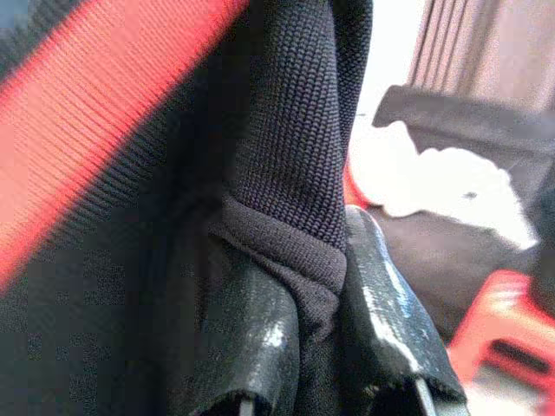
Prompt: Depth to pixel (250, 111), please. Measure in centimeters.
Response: 6.8 cm

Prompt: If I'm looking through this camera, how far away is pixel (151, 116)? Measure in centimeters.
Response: 6.7 cm

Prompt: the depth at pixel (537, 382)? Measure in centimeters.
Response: 84.7 cm

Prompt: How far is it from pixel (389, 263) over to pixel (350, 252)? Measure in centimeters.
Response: 0.8 cm

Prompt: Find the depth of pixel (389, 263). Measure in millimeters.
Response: 67 mm

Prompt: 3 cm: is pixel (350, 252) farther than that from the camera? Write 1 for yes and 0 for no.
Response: 1

